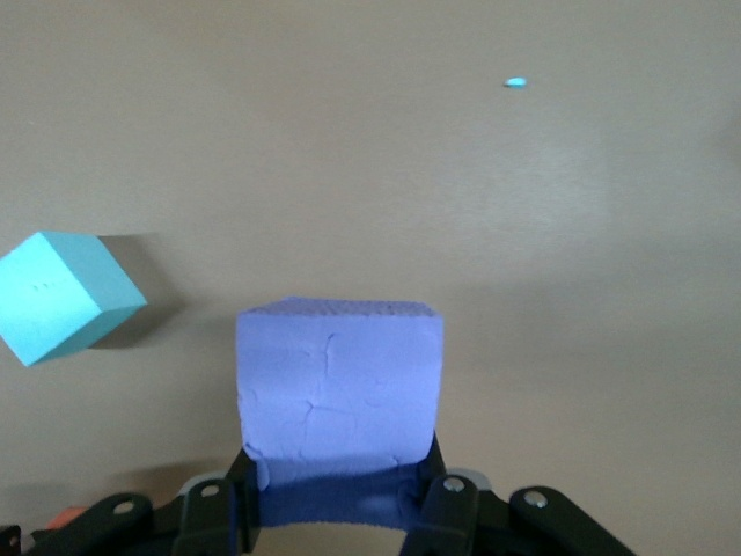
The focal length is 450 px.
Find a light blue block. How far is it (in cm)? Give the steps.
Position in the image: (65, 290)
Edge pixels: (19, 245), (92, 343)
Size in the image = sqrt((92 - 19)^2 + (343 - 245)^2) = 122 px
Actual size: about 7.8 cm
Depth = focal length * actual size / size in the image = 450 * 7.8 / 122 = 28.8 cm
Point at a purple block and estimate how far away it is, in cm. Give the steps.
Position in the image: (338, 377)
Edge pixels: (239, 395), (439, 388)
Size in the image = sqrt((439 - 239)^2 + (395 - 388)^2) = 200 px
Actual size: about 5.5 cm
Depth = focal length * actual size / size in the image = 450 * 5.5 / 200 = 12.4 cm
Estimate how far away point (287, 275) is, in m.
0.325
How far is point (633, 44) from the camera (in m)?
0.320
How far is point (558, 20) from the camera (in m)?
0.318
